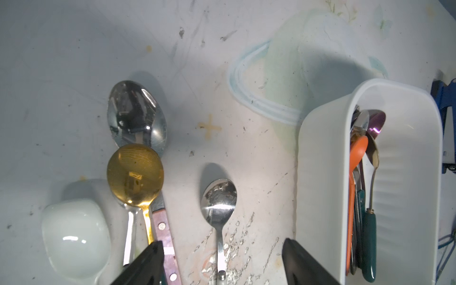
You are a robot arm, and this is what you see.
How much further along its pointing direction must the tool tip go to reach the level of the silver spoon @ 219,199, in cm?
4.6 centimetres ahead.
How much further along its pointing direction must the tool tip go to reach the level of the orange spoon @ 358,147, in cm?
10.8 centimetres ahead.
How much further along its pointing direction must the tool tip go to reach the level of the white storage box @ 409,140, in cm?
12.4 centimetres ahead.
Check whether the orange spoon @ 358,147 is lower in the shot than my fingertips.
No.
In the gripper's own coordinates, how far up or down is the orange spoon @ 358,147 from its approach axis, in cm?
0.6 centimetres up relative to the gripper axis.
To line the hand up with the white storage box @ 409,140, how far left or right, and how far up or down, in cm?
23.6 centimetres to the right and 0.9 centimetres up, then it's aligned.
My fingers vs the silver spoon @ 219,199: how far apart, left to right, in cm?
Estimate: 0.4 centimetres to the left.
